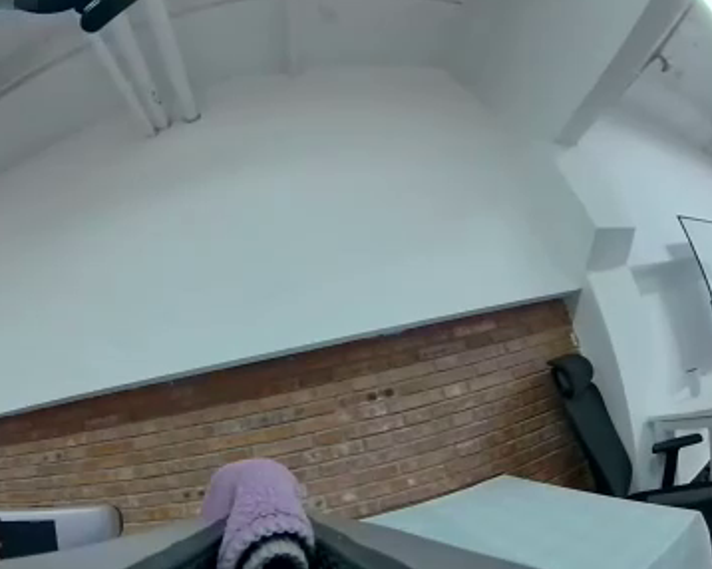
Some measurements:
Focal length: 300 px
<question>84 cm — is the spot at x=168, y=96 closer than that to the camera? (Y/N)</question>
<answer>N</answer>
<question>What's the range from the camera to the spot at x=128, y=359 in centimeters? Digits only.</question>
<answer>86.0</answer>
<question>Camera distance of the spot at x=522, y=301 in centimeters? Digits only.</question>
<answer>131.0</answer>
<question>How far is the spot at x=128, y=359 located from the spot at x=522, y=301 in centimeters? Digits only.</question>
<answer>161.4</answer>
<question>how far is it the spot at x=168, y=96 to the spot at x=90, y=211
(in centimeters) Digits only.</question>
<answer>78.4</answer>
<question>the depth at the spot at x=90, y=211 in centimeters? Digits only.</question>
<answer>110.5</answer>
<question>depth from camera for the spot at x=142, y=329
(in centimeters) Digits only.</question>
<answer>91.9</answer>
